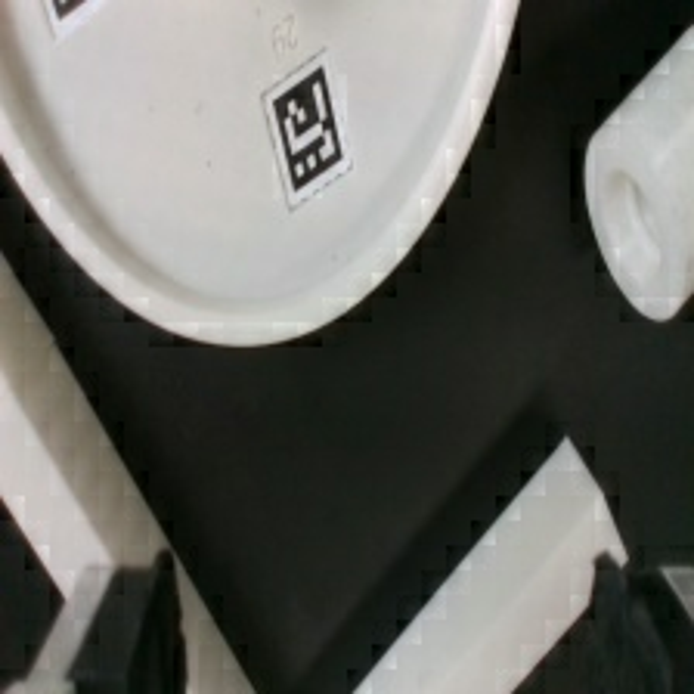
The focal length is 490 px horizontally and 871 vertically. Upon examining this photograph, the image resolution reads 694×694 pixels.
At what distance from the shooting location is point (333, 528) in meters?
0.212

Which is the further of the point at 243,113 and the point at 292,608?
the point at 292,608

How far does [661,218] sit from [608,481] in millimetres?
73

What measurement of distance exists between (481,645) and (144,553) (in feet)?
0.446

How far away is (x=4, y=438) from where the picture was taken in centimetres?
17.1

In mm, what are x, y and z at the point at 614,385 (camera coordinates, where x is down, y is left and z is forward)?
(10, -110, 205)

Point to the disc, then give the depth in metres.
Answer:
(218,156), 0.182 metres

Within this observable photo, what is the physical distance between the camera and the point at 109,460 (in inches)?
7.74

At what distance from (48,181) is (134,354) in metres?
0.047

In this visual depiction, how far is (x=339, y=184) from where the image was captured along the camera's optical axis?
184 mm

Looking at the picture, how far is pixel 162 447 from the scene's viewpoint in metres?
0.203

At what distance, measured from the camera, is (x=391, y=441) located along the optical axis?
20.6 centimetres

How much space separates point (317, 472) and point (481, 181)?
9.4 cm

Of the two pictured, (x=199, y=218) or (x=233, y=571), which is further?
(x=233, y=571)

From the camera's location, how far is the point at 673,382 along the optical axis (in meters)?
0.206

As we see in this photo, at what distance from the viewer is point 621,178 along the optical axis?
0.596ft

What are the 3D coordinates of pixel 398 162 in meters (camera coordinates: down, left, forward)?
(-0.038, -0.017, 0.183)

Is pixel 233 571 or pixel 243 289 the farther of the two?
pixel 233 571
